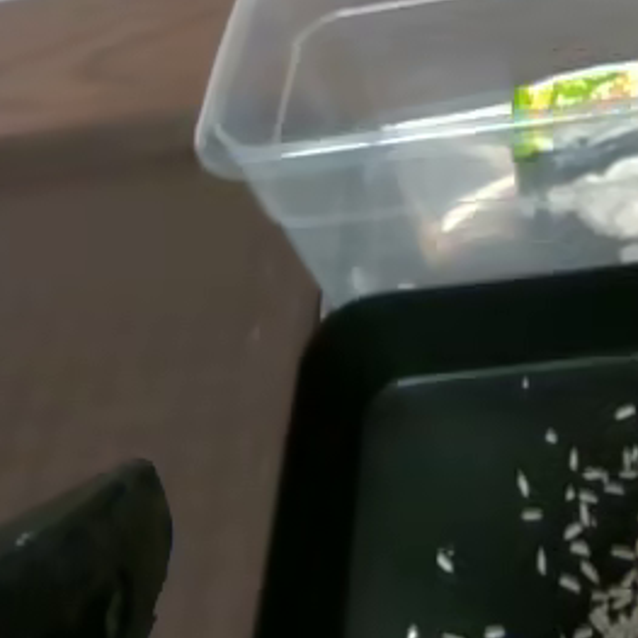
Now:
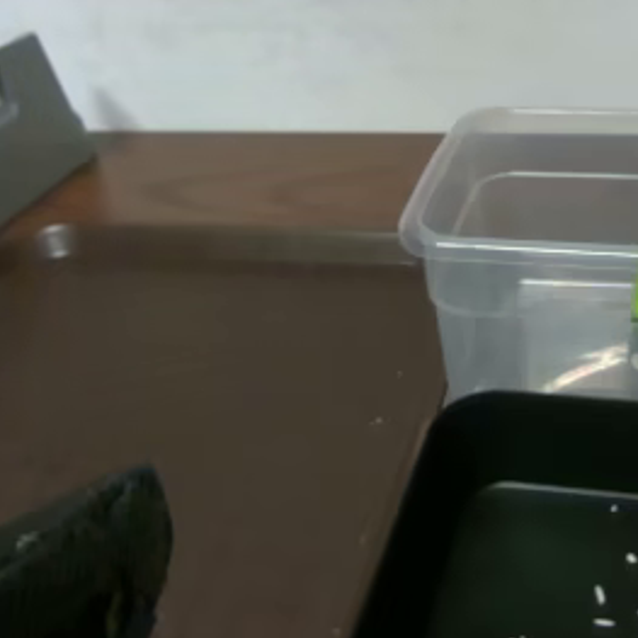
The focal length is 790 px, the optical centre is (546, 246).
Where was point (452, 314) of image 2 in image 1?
[301, 226]
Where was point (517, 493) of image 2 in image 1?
[419, 388]
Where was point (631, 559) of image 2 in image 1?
[551, 437]
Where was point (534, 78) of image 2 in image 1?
out of view
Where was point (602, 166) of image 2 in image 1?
out of view
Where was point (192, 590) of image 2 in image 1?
hidden
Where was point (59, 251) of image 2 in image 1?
out of view
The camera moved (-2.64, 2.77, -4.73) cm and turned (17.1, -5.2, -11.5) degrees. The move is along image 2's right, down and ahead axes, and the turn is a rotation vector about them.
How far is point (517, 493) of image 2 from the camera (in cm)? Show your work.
In image 1: (419, 388)
Lens distortion: small
Corrected for the turn = (419, 388) rotated by (-17.1, 5.2, 11.5) degrees = (430, 623)
Shift in y = 623 - 493 = 130 px
Pixels from centre = 623 - 246 = 377 px
Depth = (focal length * move down - pixels from centre * move ahead) / shift = (790 * 2.77 - 377 * (-4.73)) / 130 = (2188.3 - (-1783.21)) / 130 = 3971.51 / 130 = 30.6 cm
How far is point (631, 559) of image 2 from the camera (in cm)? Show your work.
In image 1: (551, 437)
Lens distortion: small
Corrected for the turn = (551, 437) rotated by (-17.1, 5.2, 11.5) degrees = (559, 719)
Shift in y = 719 - 559 = 160 px
Pixels from centre = 719 - 246 = 473 px
Depth = (focal length * move down - pixels from centre * move ahead) / shift = (790 * 2.77 - 473 * (-4.73)) / 160 = (2188.3 - (-2237.29)) / 160 = 4425.59 / 160 = 27.7 cm
